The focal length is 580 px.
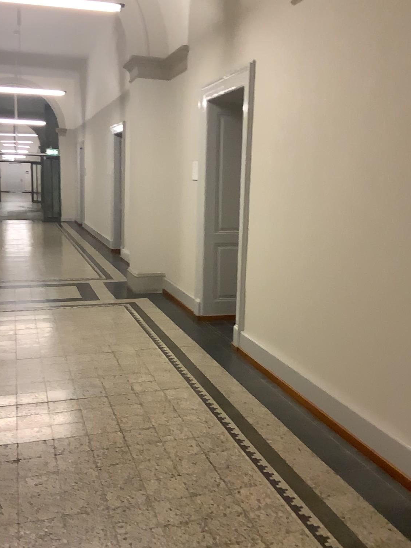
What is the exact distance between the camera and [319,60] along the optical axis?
3.82m

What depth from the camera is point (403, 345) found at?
3.05m

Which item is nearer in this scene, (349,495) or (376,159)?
(349,495)

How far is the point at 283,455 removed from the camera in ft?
10.7

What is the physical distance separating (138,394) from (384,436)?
5.67 feet

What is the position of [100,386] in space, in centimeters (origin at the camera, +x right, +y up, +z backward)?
(-77, -82, -424)

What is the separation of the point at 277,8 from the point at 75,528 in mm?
3857

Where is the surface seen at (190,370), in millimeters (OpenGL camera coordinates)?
(-122, -776, -4698)

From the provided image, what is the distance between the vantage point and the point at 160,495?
283 centimetres

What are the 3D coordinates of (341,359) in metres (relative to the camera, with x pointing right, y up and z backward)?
(0.85, -0.54, -3.67)

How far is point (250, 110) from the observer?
4.92 meters

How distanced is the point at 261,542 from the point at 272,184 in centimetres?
281

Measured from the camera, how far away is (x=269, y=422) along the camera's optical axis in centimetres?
372

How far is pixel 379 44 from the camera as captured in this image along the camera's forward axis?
3181 millimetres

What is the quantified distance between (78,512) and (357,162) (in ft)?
7.91

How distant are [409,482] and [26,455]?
202 cm

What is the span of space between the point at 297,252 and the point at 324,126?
36.4 inches

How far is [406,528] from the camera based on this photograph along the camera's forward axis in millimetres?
2616

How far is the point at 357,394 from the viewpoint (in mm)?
3484
